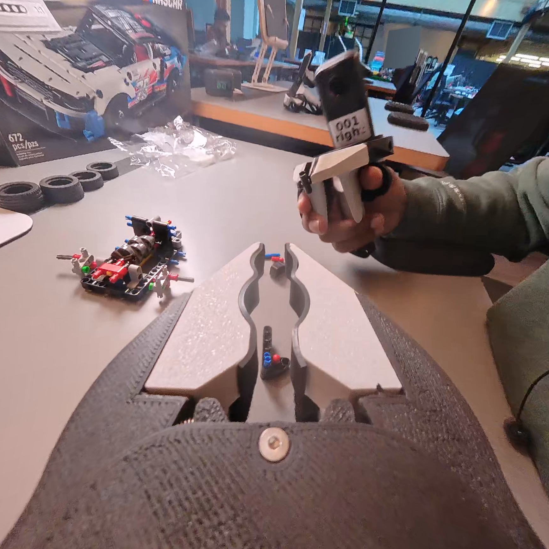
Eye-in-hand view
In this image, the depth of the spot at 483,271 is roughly 0.339m.
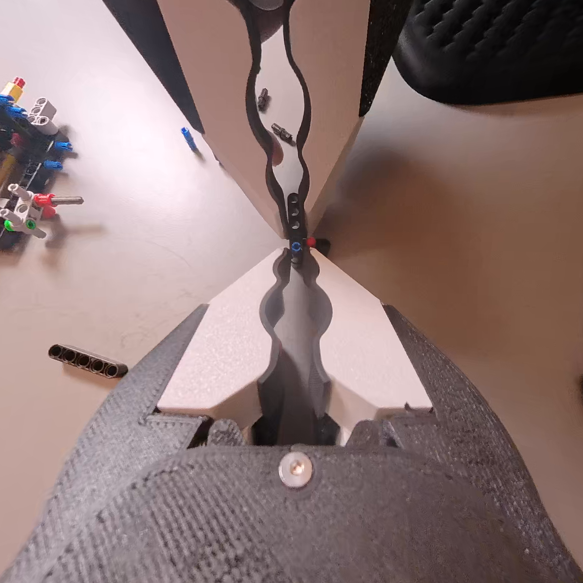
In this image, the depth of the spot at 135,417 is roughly 0.064m.
